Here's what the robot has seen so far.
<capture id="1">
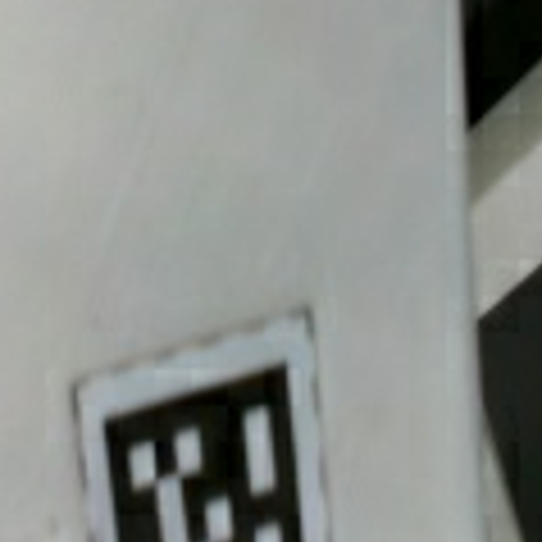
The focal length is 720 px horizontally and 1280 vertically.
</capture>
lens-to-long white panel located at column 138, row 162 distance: 72 millimeters
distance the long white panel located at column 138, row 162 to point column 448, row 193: 31 millimeters
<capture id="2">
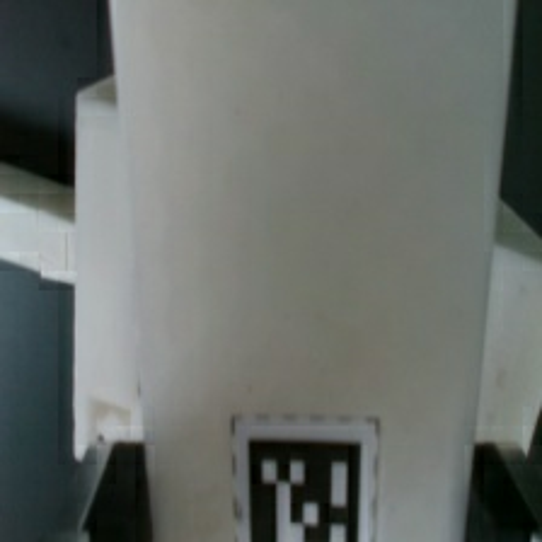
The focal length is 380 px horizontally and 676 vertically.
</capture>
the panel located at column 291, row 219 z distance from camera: 63 millimeters
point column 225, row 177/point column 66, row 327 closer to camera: Point column 225, row 177
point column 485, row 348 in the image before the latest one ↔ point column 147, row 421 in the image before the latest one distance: 209 millimeters
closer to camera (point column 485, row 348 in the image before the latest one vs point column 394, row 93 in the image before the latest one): Point column 394, row 93 in the image before the latest one
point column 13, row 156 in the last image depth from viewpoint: 226 millimeters
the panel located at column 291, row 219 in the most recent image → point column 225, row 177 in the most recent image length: 11 millimeters
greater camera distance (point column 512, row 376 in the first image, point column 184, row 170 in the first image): Point column 512, row 376 in the first image
